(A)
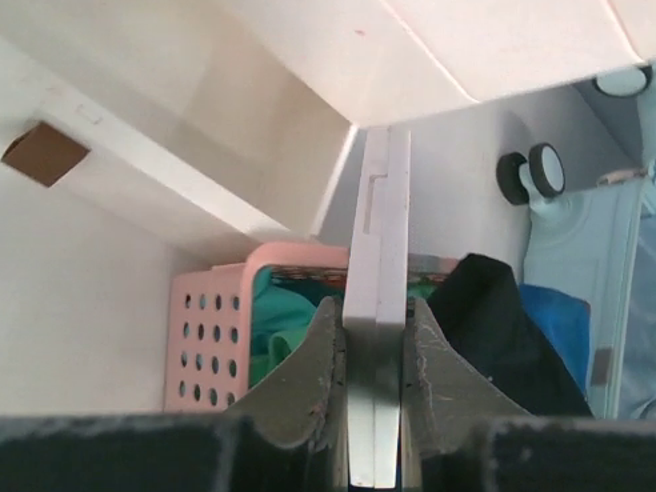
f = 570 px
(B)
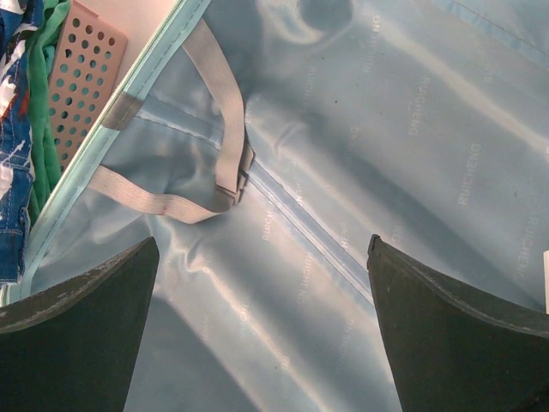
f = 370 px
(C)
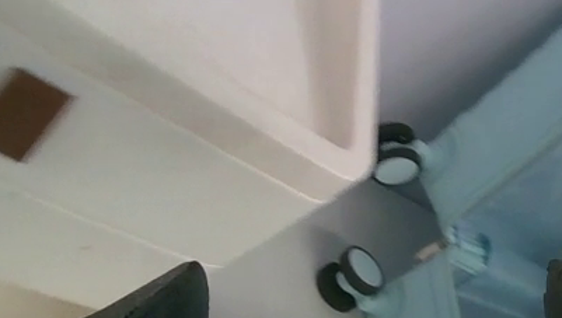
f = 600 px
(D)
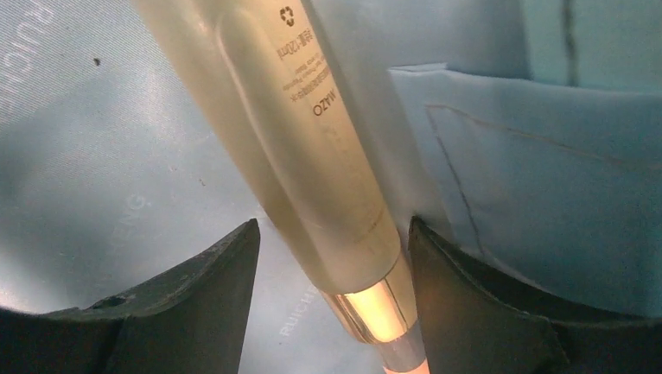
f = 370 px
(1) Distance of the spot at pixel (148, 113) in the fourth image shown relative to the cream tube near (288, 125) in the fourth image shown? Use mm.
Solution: About 51 mm.
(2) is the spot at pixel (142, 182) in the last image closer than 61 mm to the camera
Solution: No.
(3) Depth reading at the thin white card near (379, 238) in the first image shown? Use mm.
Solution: About 133 mm.
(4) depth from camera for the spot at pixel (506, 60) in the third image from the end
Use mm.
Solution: About 241 mm.
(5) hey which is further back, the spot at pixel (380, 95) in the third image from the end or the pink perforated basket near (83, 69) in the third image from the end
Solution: The pink perforated basket near (83, 69) in the third image from the end.
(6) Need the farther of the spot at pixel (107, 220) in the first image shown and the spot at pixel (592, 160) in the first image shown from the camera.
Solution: The spot at pixel (592, 160) in the first image shown.
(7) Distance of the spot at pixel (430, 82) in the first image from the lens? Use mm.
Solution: About 261 mm.
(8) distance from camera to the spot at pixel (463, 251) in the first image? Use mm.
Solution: About 514 mm.
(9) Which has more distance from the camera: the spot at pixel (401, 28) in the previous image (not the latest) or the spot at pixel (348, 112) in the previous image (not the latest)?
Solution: The spot at pixel (401, 28) in the previous image (not the latest).
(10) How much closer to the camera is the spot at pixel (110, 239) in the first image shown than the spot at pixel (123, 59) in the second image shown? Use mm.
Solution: 107 mm.
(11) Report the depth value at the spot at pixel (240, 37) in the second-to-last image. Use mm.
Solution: About 280 mm.
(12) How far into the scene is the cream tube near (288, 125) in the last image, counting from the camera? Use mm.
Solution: About 109 mm.
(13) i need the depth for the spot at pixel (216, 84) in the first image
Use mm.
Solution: About 350 mm.
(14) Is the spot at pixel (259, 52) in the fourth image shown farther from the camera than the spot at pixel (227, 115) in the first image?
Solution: No.
